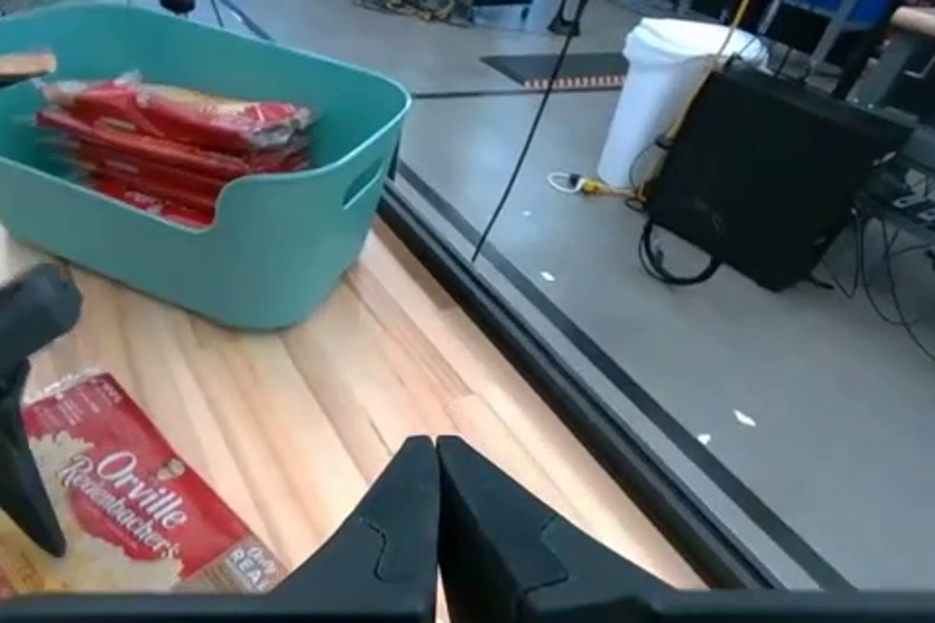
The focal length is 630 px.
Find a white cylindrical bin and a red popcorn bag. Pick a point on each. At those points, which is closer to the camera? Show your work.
White cylindrical bin: pixel (670, 45), depth ~ 208.4 cm
Red popcorn bag: pixel (167, 113), depth ~ 40.1 cm
Comparison: 40.1 < 208.4
Answer: red popcorn bag
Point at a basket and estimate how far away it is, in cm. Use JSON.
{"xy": [250, 271], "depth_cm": 36.0}
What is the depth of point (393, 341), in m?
0.415
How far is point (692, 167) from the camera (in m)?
2.084
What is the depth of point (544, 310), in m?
1.883
